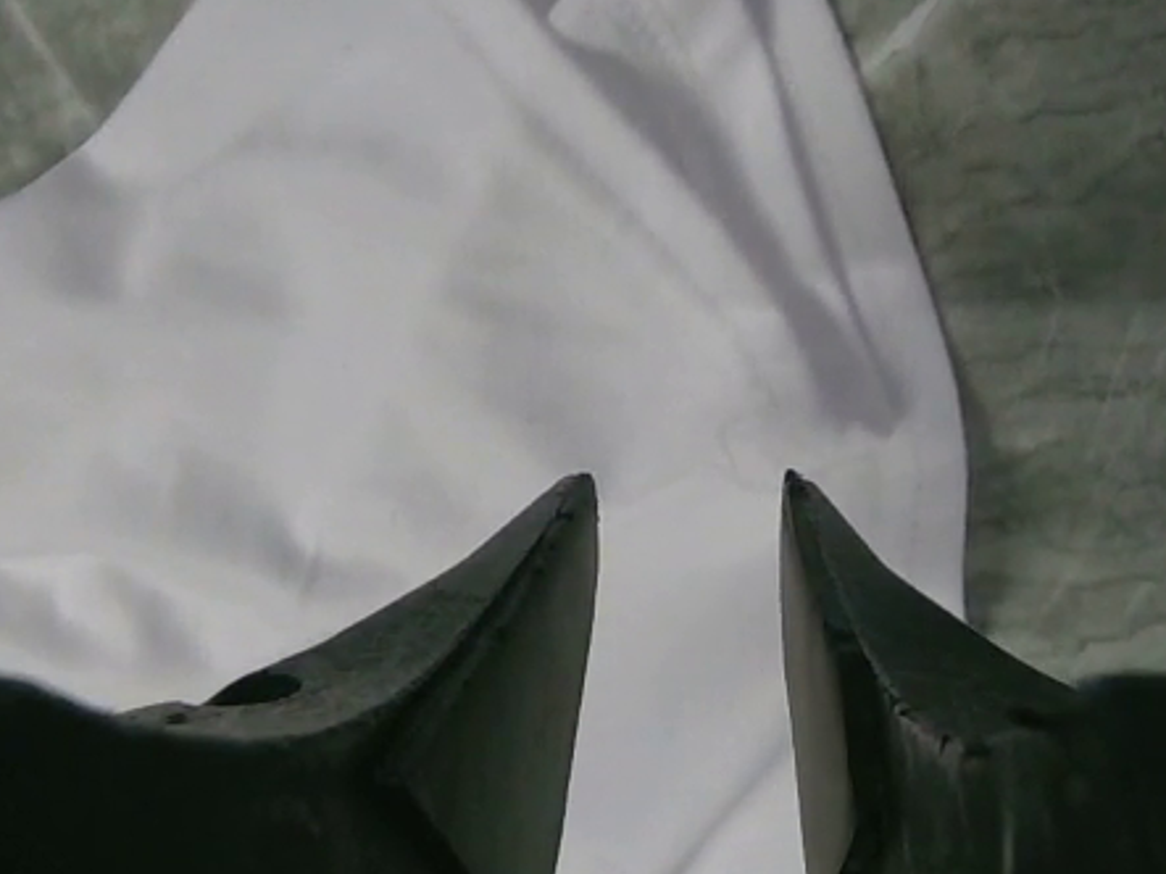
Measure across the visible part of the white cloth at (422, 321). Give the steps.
True size ≈ 19.1 cm
Edges: (47, 171), (958, 537)
Apparent size = √((958 − 47)² + (537 − 171)²) = 982 px
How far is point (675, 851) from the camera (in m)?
0.27
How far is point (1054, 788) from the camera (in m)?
0.04
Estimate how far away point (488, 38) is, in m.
0.16
